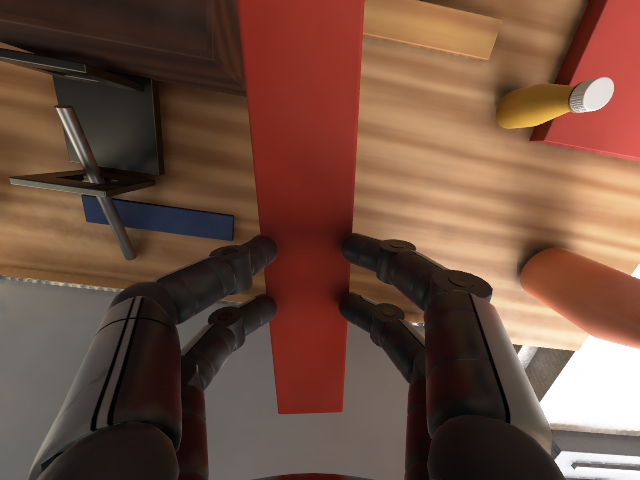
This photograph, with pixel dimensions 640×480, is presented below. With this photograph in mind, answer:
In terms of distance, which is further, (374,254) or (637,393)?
(637,393)

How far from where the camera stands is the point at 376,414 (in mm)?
321

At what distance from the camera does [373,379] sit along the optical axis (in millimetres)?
370

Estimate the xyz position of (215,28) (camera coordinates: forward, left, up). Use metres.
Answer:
(0.207, 0.090, 0.182)

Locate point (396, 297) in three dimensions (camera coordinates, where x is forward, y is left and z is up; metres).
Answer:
(0.522, -0.166, -0.125)

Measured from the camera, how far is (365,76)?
373 millimetres

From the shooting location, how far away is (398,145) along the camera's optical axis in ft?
1.346

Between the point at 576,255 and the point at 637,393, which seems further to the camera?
the point at 637,393

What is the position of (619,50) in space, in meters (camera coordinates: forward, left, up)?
(0.344, -0.428, 0.271)

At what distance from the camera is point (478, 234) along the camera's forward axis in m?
0.473

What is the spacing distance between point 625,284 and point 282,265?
1.726ft

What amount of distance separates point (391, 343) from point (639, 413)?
1.454 meters

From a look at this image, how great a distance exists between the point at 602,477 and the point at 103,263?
1.713 meters

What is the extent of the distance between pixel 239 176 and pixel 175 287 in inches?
14.89

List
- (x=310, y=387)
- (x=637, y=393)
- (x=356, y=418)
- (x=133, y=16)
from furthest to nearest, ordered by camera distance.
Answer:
(x=637, y=393) > (x=356, y=418) > (x=133, y=16) > (x=310, y=387)

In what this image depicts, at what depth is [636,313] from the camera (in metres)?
0.337

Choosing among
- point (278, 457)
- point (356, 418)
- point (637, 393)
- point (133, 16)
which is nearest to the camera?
point (133, 16)

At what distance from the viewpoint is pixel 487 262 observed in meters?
0.496

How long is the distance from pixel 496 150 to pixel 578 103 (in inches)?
5.32

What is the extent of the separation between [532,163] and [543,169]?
0.084 ft

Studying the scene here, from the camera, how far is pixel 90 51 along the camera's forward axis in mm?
252

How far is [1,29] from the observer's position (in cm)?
22.5

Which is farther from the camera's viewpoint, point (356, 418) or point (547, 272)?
point (547, 272)
